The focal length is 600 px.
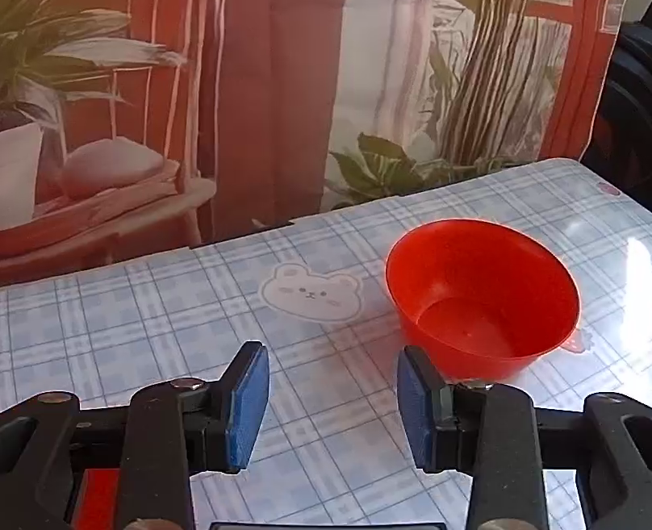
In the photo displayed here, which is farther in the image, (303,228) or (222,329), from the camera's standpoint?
(303,228)

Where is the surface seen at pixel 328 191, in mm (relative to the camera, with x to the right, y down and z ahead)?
(2, -75, 618)

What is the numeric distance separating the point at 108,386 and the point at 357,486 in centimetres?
15.0

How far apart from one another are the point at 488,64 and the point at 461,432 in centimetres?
56.5

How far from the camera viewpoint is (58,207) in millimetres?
467

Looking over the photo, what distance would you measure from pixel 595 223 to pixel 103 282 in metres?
0.399

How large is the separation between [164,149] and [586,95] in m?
0.514

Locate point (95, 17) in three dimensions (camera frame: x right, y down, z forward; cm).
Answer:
(-16.6, -17.4, 38.5)

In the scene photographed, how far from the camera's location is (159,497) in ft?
0.225

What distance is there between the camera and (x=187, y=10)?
41.5cm

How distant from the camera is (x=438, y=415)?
0.336 feet

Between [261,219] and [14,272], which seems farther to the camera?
[261,219]

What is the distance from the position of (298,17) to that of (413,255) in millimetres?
232

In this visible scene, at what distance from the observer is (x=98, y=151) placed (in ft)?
1.515

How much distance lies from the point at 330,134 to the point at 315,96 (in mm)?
48

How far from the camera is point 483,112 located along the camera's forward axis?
0.635 m

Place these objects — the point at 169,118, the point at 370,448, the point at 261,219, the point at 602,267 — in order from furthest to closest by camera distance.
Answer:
the point at 261,219 → the point at 169,118 → the point at 602,267 → the point at 370,448

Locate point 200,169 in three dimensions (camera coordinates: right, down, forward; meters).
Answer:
(-0.113, -0.085, 0.529)

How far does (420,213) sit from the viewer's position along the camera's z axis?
481 millimetres

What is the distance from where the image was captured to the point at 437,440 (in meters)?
0.100

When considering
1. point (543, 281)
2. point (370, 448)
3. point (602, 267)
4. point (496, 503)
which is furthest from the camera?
point (602, 267)

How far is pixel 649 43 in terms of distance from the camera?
0.708 meters

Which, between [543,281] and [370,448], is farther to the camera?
[543,281]
